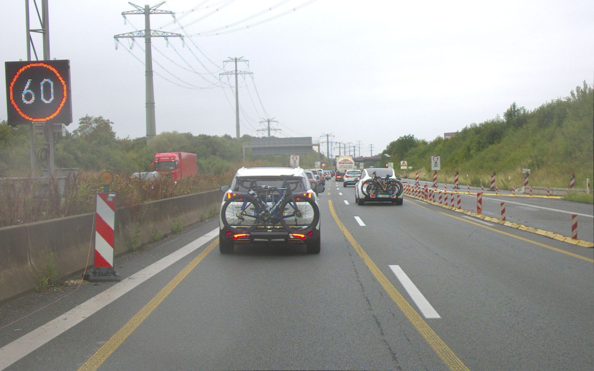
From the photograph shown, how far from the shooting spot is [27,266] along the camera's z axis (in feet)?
41.6

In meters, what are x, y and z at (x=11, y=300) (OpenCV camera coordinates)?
(-3.10, 1.29, 11.57)

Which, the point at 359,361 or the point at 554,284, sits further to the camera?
the point at 554,284

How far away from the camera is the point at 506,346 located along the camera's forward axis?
9139mm

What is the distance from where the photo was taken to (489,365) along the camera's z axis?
327 inches

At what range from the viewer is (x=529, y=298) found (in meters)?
12.7

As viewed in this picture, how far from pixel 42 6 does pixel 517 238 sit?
11.3 m

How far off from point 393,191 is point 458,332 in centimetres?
3426

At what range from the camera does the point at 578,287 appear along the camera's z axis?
13656mm

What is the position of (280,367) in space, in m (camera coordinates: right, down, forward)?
(-0.11, 1.43, 8.22)

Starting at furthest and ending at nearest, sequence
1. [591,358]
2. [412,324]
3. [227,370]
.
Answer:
[412,324] → [591,358] → [227,370]

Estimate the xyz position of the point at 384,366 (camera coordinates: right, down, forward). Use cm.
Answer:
(70, 144, 828)

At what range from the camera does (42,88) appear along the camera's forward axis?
18.6 m

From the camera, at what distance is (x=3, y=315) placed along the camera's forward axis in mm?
10868

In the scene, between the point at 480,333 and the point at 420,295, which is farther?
the point at 420,295

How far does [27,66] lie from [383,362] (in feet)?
39.2

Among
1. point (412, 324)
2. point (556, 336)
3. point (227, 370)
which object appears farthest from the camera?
point (412, 324)

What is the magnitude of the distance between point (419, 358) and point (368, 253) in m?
10.5

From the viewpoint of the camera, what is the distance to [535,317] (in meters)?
11.0

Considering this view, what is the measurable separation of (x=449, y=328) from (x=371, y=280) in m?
4.21

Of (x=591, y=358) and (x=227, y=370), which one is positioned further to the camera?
(x=591, y=358)

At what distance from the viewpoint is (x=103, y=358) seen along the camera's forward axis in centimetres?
856

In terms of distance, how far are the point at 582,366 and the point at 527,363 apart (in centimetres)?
43
